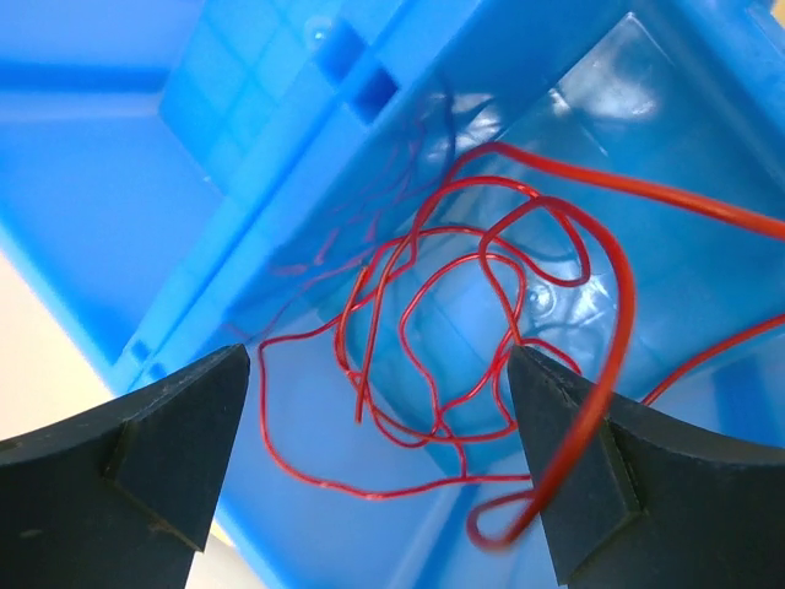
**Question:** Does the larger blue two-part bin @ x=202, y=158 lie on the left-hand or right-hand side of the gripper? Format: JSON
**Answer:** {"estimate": "left"}

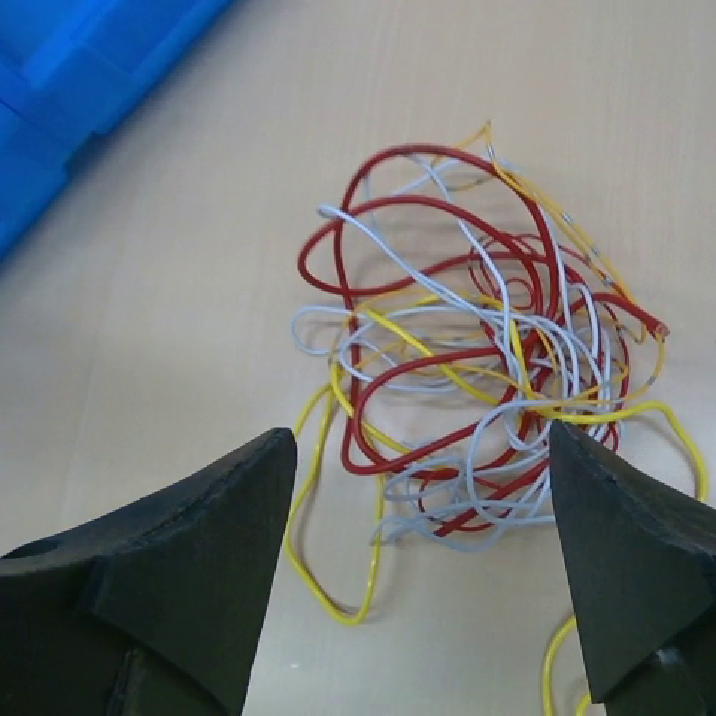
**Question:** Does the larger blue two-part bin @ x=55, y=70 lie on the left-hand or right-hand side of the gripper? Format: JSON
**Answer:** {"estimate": "left"}

